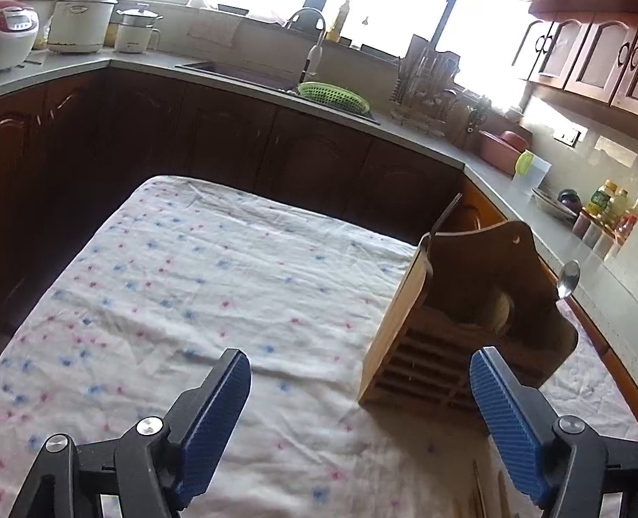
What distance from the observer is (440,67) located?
1355 millimetres

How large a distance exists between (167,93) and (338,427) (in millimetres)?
1249

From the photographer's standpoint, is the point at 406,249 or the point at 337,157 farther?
the point at 337,157

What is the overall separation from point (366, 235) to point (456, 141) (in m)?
1.257

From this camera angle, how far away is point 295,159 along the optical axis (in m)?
1.251

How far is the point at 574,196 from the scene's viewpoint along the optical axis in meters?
1.158

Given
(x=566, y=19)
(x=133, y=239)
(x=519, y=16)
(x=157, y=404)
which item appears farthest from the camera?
(x=519, y=16)

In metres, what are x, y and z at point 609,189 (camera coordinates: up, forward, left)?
(0.262, 0.995, -1.066)

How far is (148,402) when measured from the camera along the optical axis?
23.1cm

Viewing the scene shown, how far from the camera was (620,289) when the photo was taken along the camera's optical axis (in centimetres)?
68.3

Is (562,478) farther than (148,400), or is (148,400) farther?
(148,400)

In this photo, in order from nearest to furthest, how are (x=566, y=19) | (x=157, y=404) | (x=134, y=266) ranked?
(x=157, y=404)
(x=134, y=266)
(x=566, y=19)

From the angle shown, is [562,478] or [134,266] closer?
[562,478]

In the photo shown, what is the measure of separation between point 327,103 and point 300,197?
1.208 feet

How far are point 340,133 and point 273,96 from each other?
266mm

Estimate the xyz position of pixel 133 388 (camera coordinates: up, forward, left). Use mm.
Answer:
(-96, 235, 143)

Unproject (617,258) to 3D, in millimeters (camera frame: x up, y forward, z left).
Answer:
(0, 775, -852)

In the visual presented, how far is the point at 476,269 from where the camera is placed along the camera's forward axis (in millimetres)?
274

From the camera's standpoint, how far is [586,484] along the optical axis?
0.046 metres

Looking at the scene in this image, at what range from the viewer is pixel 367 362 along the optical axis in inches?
12.52

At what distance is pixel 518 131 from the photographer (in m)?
1.655

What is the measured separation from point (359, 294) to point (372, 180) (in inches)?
36.62

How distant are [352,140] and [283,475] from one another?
45.17 inches
